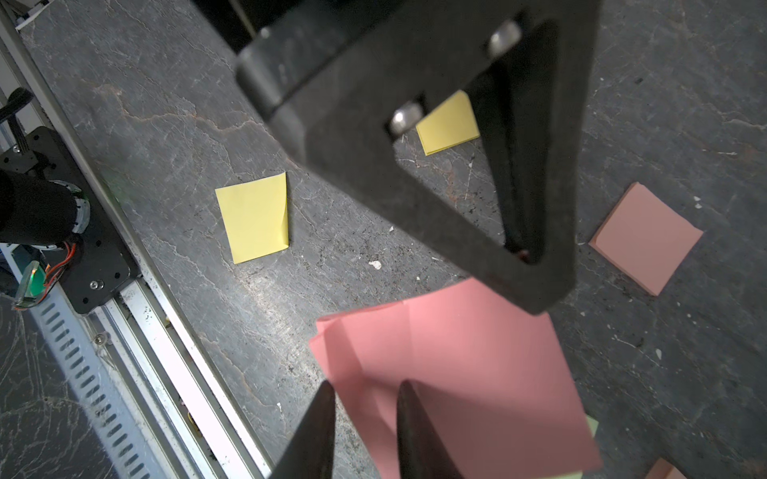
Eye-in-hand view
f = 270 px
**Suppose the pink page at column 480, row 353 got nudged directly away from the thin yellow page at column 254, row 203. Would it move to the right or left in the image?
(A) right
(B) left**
(A) right

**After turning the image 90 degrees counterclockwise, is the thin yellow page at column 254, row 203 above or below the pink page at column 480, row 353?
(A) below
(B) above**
(A) below

